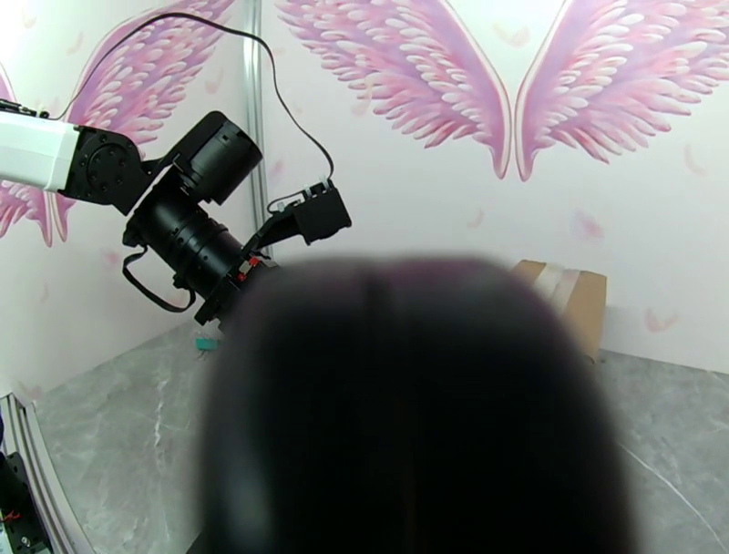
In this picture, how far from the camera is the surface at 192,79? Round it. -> about 69 centimeters
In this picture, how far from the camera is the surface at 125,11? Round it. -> about 49 centimeters
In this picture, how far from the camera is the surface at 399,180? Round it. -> about 70 centimeters
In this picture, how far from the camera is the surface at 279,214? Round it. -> about 30 centimeters
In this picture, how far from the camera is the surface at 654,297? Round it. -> about 49 centimeters
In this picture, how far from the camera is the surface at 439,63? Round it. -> about 59 centimeters
